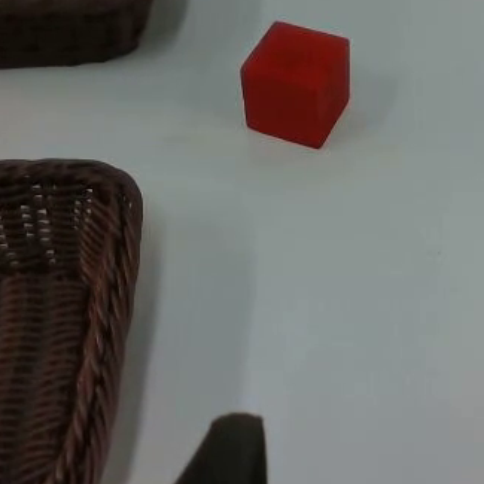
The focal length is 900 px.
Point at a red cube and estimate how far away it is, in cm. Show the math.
Location: (295, 76)
Edge pixels: (281, 137), (309, 29)
Size in the image = sqrt((309 - 281)^2 + (137 - 29)^2) = 112 px
True size: about 6.5 cm
Depth = focal length * true size / size in the image = 900 * 6.5 / 112 = 52.2 cm
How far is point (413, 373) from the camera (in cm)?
43.8
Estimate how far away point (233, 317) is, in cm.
46.5
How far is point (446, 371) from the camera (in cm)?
43.8
